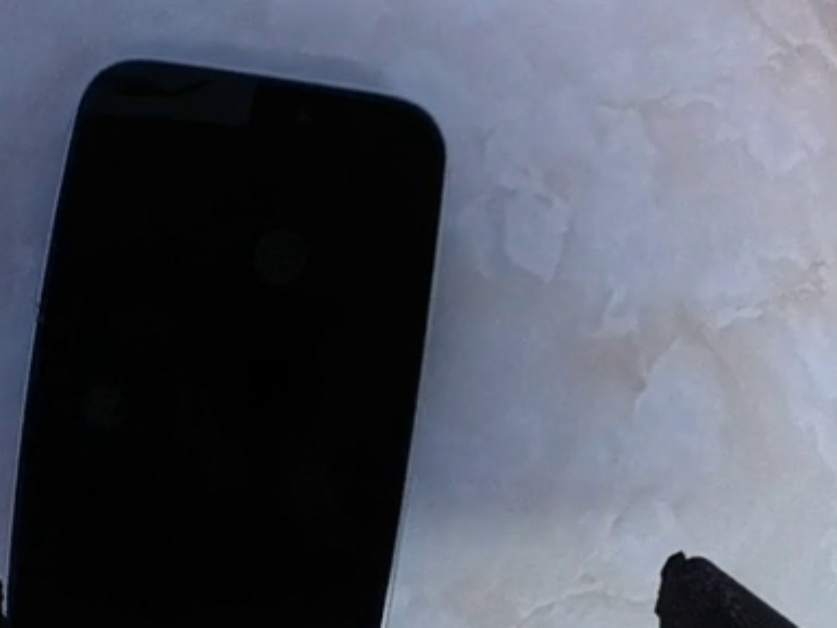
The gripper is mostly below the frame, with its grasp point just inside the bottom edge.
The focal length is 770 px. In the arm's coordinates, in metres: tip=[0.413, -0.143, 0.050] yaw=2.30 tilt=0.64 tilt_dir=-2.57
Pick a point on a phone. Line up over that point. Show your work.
Phone: at (222, 390)
Going straight down, the gripper lands at: (310, 558)
Gap right in the image ≈ -0.015 m
Gap up in the image ≈ 0.031 m
Image right, in the arm's axes = (cos(yaw), sin(yaw)) = (cos(2.30), sin(2.30)) = (-0.666, 0.746)
Image up, in the arm's axes = (-sin(yaw), cos(yaw)) = (-0.746, -0.666)
Move = gap right * image right + gap up * image up = -0.015 * (-0.666, 0.746) + 0.031 * (-0.746, -0.666) = (-0.013, -0.032) m
New position = tip + move = (0.413, -0.143) + (-0.013, -0.032) = (0.400, -0.175) m
Distance to move = sqrt((-0.013)^2 + (-0.032)^2) = 0.035 m
Lined up before the move (within 0.02 m)? 0.035 >= 0.02, so no
